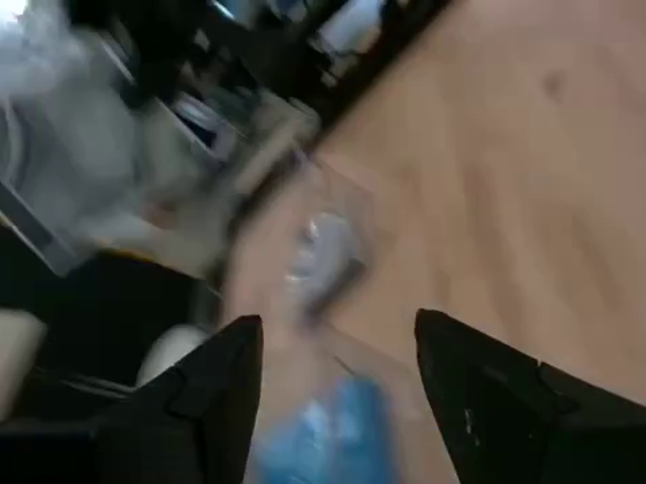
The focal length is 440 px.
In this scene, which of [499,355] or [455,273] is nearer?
[499,355]

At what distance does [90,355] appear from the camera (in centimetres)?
200.7

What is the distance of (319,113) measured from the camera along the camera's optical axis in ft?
2.364

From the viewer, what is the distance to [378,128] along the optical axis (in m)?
0.586

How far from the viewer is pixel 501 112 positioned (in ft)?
1.324

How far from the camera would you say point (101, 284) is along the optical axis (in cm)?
211.8

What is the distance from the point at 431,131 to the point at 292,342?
301 mm

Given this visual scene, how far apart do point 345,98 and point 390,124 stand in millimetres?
179

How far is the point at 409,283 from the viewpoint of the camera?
414 mm

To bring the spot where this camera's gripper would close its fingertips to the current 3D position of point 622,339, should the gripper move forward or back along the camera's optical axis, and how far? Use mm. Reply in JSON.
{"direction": "forward", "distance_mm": 139}

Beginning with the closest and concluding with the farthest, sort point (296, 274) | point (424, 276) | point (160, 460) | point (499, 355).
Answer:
point (160, 460), point (499, 355), point (424, 276), point (296, 274)

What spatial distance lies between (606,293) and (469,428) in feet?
0.755

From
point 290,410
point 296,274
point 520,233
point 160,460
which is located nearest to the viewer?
point 160,460

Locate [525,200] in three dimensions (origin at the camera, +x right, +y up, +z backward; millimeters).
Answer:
(154, 31, -342)

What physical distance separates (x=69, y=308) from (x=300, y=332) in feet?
6.267

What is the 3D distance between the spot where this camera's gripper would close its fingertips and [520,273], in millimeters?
250

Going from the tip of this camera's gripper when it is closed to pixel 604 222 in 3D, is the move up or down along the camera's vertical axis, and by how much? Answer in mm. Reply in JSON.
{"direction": "up", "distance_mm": 33}

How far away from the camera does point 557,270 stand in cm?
29.7

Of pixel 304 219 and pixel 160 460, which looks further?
pixel 304 219

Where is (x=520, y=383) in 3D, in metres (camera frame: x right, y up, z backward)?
(0.031, -0.022, -0.069)

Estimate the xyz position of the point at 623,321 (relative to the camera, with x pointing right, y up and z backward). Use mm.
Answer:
(167, -45, -252)

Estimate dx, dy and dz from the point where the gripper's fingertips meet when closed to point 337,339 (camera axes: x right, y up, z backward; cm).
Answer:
(1.1, -8.6, -36.4)

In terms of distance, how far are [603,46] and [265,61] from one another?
1.446 ft

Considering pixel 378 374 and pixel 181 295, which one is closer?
pixel 378 374

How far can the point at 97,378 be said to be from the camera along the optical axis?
199.7cm

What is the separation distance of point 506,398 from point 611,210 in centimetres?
26.5

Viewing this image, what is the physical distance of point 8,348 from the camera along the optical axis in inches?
16.61
